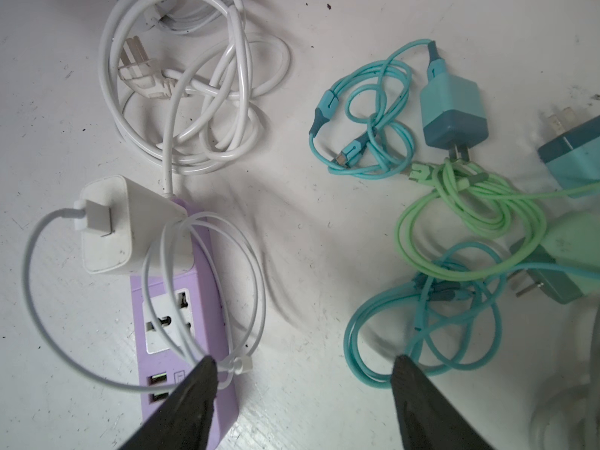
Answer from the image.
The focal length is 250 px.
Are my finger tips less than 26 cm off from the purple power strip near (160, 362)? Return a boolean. True
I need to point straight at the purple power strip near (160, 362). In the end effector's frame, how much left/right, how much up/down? Left 9.4 cm, down 6.4 cm
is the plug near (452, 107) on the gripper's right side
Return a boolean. True
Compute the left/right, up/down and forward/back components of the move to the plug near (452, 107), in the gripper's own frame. Right 10.6 cm, up 7.5 cm, forward 13.2 cm
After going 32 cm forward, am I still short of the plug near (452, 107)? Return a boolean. False
